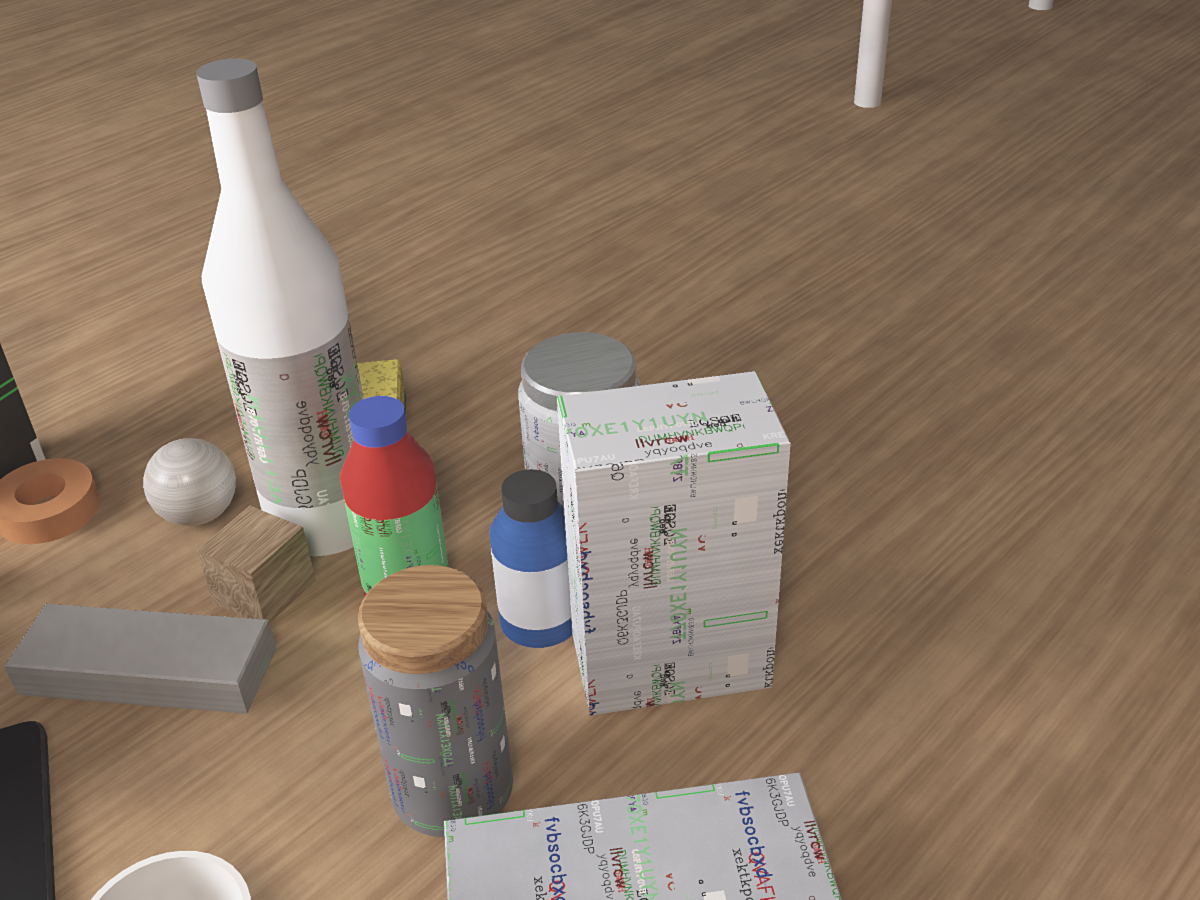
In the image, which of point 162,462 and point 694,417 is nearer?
point 694,417

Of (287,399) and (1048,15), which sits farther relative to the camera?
(1048,15)

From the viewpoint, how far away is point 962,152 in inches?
48.17

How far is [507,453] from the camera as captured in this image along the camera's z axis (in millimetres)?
870

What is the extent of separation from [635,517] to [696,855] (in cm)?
15.7

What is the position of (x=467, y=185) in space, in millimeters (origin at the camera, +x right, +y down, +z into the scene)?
(-127, -254, 1202)

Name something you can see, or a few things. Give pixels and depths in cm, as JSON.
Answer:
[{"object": "block", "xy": [143, 658], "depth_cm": 69.2}]

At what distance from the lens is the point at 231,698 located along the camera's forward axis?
0.684 meters

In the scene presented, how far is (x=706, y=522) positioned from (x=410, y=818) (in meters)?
0.206

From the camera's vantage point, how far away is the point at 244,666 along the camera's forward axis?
686 mm

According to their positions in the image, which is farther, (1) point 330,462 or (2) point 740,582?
(1) point 330,462

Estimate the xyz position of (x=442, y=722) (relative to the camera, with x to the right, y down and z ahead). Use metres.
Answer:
(-0.071, 0.123, 0.567)

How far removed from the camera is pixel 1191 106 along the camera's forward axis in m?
1.291

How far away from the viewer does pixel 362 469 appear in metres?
0.684

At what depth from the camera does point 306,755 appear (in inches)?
26.31

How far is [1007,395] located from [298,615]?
0.517 metres

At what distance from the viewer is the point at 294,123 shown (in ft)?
4.375

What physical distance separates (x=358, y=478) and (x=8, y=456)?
1.012 feet
